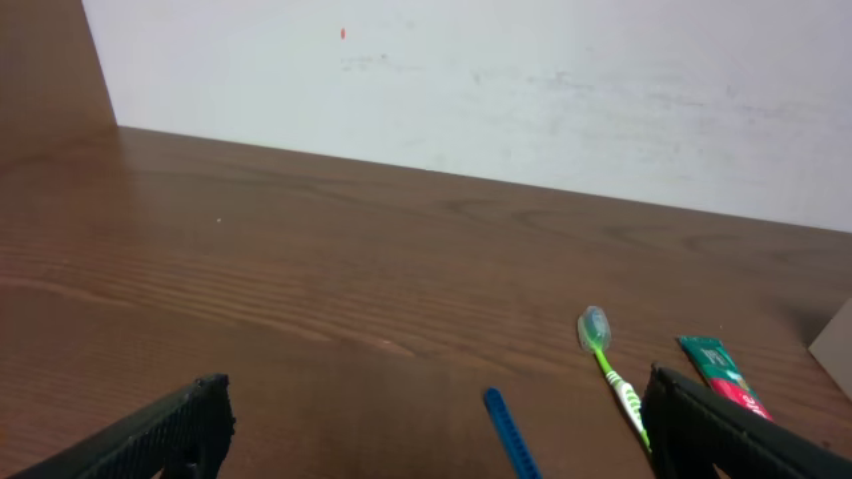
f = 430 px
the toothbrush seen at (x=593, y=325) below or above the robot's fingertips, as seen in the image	Above.
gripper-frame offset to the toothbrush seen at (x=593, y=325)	13.0cm to the right, 13.9cm down, 20.7cm forward.
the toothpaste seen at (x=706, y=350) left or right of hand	Right.
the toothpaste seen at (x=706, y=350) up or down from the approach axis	Down.
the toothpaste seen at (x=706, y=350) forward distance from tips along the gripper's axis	19.8cm.
